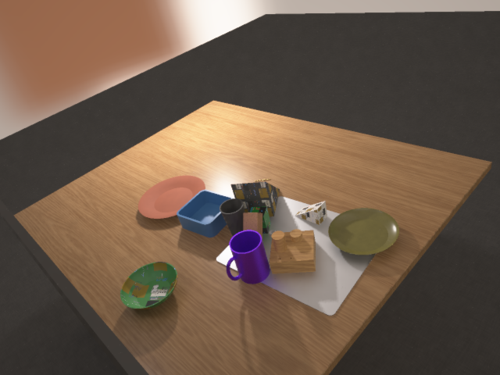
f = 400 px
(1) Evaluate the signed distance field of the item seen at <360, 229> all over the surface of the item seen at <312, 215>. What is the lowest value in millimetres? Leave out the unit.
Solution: 39
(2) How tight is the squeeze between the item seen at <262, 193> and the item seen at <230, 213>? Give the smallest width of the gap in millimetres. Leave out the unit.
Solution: 31
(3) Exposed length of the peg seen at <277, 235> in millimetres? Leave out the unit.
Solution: 47
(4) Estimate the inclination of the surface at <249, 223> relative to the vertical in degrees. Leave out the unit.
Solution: 43
